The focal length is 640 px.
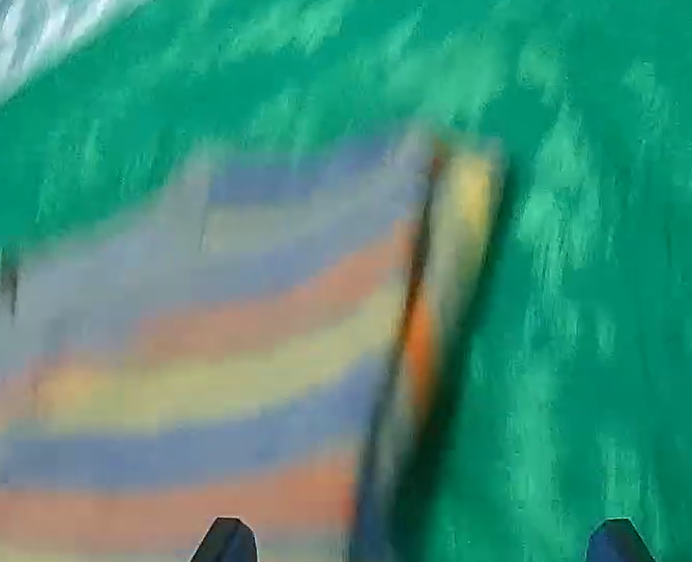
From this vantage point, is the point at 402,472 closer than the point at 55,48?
Yes

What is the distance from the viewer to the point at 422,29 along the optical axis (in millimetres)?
313

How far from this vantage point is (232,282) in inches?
9.96

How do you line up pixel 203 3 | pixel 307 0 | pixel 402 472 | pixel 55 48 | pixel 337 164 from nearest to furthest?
pixel 402 472
pixel 337 164
pixel 307 0
pixel 203 3
pixel 55 48

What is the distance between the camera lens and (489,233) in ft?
0.643

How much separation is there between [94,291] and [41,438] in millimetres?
80

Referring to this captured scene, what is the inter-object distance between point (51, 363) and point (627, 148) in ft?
0.874

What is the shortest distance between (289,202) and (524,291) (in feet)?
0.396

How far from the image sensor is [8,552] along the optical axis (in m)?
0.224

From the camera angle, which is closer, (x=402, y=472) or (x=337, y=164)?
(x=402, y=472)

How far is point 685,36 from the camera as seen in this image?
0.214 meters

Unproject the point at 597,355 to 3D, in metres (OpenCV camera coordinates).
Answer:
(0.064, 0.018, 0.155)

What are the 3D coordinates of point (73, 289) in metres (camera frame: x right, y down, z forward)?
(-0.146, 0.001, 0.320)

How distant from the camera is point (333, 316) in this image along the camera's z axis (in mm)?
204

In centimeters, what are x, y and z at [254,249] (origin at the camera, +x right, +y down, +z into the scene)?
(-3.7, -1.3, 25.9)

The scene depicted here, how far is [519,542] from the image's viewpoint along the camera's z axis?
0.136m

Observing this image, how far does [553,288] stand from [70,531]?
7.47 inches

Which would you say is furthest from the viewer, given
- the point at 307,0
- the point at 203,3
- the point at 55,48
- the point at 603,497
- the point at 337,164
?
the point at 55,48

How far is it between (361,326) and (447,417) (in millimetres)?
39

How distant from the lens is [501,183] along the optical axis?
206mm

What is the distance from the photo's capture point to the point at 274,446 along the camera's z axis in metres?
0.183

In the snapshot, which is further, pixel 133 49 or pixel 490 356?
pixel 133 49

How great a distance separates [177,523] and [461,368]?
101 millimetres
